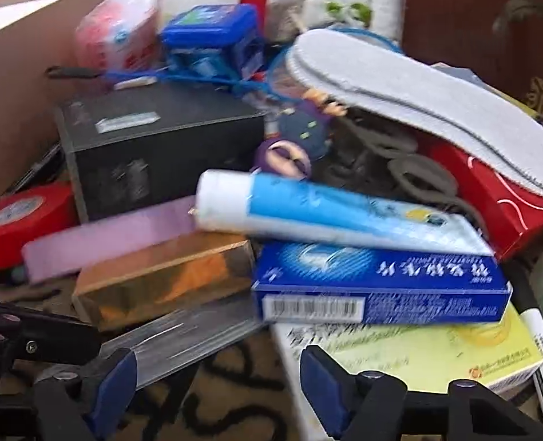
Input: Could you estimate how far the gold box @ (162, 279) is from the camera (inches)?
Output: 7.1
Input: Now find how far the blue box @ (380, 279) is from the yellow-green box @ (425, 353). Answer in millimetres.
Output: 38
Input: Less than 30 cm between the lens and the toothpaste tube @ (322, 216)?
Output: yep
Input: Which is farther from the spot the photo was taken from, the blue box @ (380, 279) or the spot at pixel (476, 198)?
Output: spot at pixel (476, 198)
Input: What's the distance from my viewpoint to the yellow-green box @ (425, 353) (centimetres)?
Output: 16.4
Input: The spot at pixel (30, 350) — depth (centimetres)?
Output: 12.5
